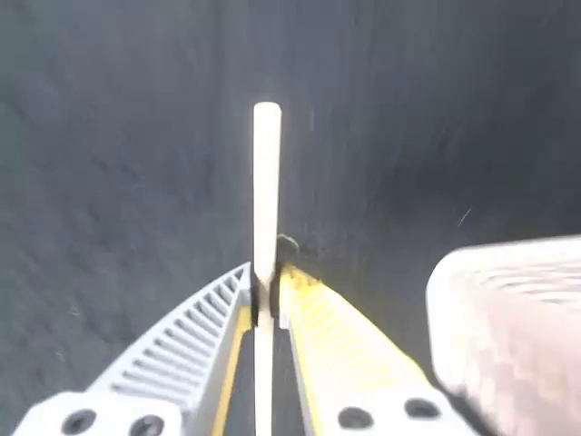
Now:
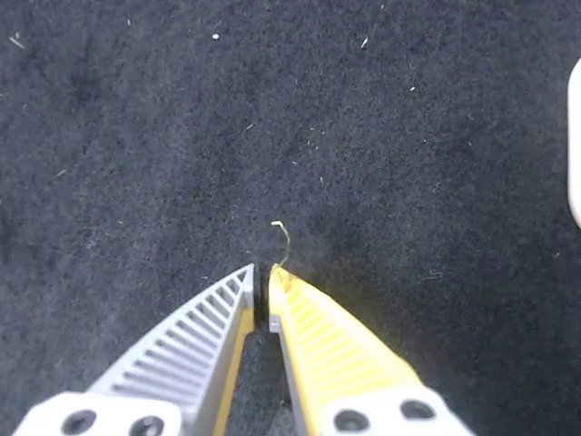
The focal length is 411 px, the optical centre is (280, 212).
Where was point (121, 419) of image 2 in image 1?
on the gripper
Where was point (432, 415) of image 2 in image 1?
on the gripper
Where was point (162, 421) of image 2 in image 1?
on the gripper
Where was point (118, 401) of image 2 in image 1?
on the gripper
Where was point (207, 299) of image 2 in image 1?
on the gripper
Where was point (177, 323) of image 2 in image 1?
on the gripper
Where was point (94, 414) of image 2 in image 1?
on the gripper
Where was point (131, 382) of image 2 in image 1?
on the gripper
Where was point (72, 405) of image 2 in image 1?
on the gripper
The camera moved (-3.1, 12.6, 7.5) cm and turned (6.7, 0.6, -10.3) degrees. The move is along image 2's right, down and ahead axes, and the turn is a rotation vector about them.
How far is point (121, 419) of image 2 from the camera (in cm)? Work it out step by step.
Match in image 1: it moves with the camera, so can't triangulate
Depth by eye ≈ 7.0 cm
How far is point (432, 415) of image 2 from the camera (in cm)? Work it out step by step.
Match in image 1: it moves with the camera, so can't triangulate
Depth by eye ≈ 7.3 cm
